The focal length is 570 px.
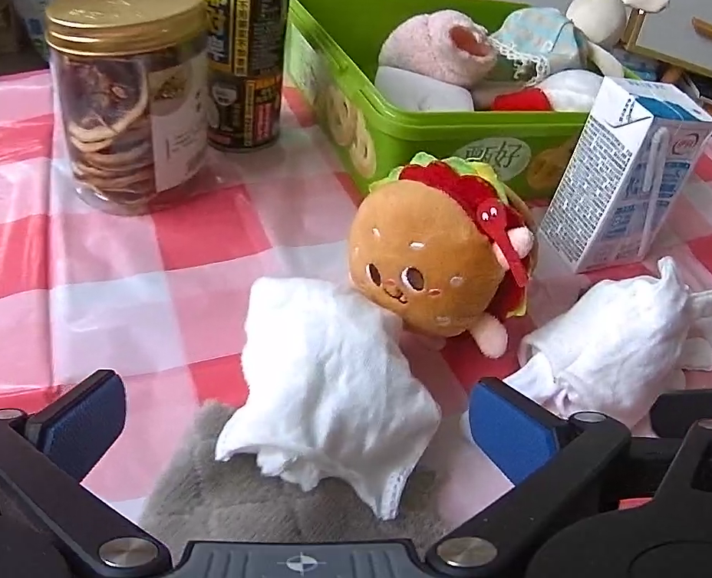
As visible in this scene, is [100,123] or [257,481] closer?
[257,481]

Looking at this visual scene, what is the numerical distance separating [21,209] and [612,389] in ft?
0.996

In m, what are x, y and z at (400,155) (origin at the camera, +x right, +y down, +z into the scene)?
(0.023, -0.067, 0.284)

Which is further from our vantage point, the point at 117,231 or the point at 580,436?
the point at 117,231

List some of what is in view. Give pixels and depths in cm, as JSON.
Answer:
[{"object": "burger plush", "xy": [426, 255], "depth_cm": 21.3}, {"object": "gold-lidded jar", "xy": [126, 94], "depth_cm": 23.9}, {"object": "crumpled white cloth", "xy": [326, 385], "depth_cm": 19.0}, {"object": "tall can", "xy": [245, 41], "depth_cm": 28.9}, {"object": "grey towel", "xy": [272, 500], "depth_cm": 18.5}]

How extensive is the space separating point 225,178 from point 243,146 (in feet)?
0.109

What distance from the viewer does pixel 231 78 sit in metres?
0.306

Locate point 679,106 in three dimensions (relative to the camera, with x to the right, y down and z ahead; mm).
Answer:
(173, -92, 257)

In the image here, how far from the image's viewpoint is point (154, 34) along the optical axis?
0.740ft

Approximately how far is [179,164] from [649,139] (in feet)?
0.783

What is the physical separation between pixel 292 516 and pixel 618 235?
0.229 m

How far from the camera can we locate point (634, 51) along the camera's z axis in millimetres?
1048

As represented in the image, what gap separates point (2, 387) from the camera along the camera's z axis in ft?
0.669

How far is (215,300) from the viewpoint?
0.841 ft

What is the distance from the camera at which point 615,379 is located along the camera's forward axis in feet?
0.693

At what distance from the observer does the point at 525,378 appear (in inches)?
8.82

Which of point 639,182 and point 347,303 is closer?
point 347,303

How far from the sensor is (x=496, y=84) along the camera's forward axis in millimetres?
383
